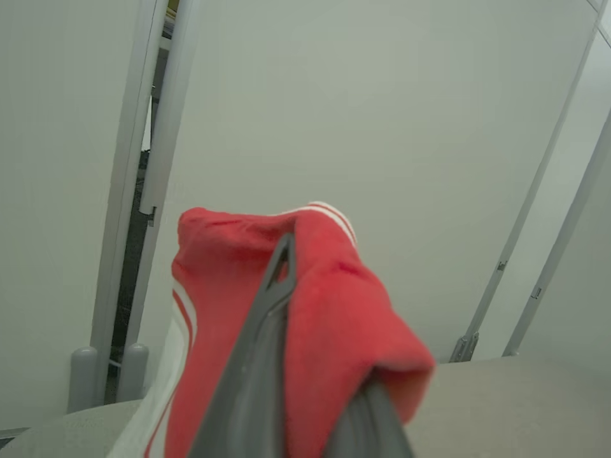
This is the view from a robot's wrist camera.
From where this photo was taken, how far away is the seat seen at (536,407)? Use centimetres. 49.1 cm
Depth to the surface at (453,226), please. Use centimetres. 85.8 cm
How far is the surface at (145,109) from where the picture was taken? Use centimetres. 45.0 cm
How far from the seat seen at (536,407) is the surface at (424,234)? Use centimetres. 42.9 cm
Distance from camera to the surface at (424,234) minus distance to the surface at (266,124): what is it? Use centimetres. 28.1 cm
